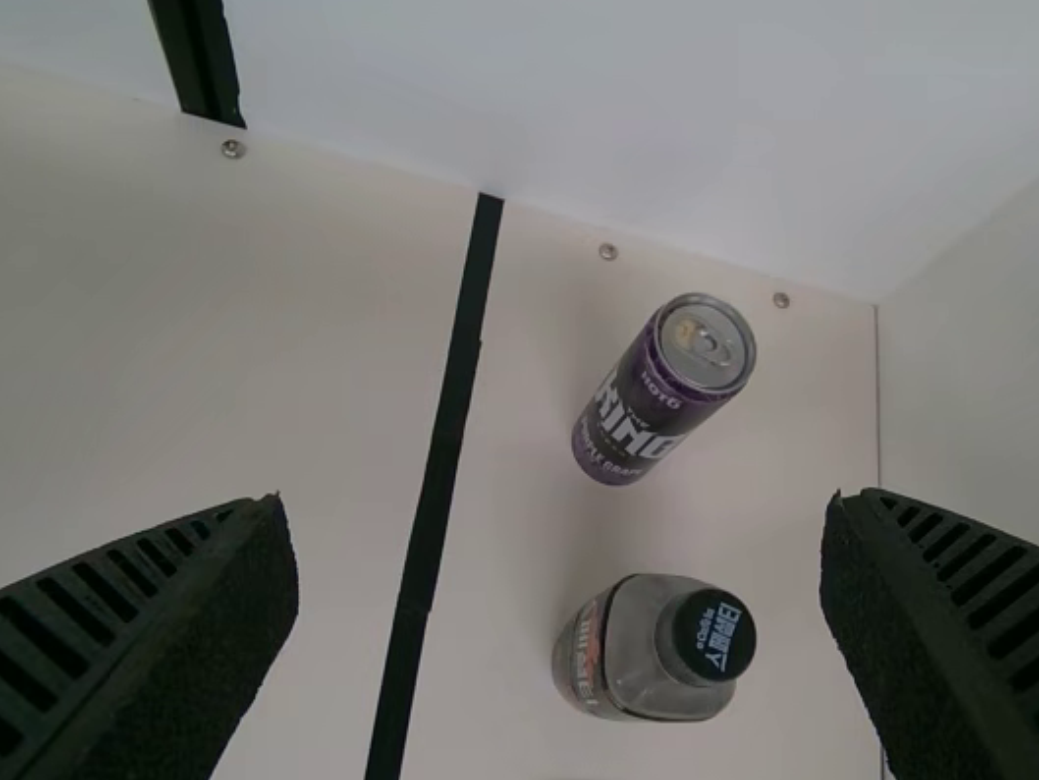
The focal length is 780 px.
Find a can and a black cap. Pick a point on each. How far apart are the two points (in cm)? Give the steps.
Can: at (688, 362), depth ~ 37.2 cm
Black cap: at (715, 633), depth ~ 31.7 cm
Gap in the image plane ~ 11.8 cm
Depth gap = 37.2 - 31.7 = 5.5 cm
Straight-line distance = sqrt(gap in the image plane**2 + depth gap**2) = sqrt(11.8**2 + 5.5**2) = 13.0 cm
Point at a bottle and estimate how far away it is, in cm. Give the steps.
Pixel: (658, 647)
Edges: (654, 574), (654, 720)
Apparent size = 720 - 574 = 146 px
Actual size ~ 6.5 cm
Depth = focal length * actual size / apparent size = 780 * 6.5 / 146 = 34.7 cm
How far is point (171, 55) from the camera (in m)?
0.457
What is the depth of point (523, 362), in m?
0.513
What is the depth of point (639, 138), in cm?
48.6
